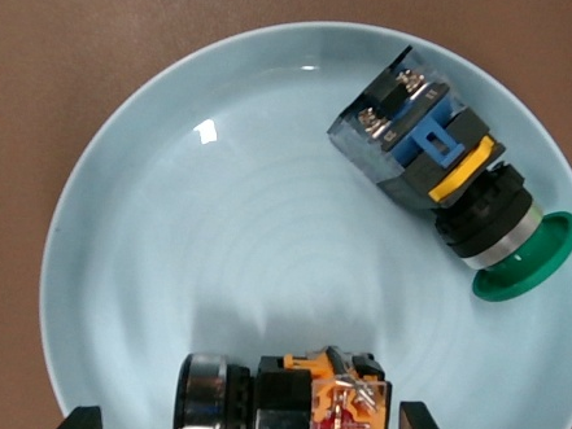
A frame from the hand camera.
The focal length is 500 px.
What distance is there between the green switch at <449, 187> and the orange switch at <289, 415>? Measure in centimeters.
8 cm.
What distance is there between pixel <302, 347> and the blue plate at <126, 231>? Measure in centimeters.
8 cm.
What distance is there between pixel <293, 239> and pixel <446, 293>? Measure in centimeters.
6 cm.
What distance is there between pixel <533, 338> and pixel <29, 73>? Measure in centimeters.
20 cm.
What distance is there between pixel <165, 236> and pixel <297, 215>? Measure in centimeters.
5 cm.
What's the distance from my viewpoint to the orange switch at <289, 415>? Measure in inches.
6 in.
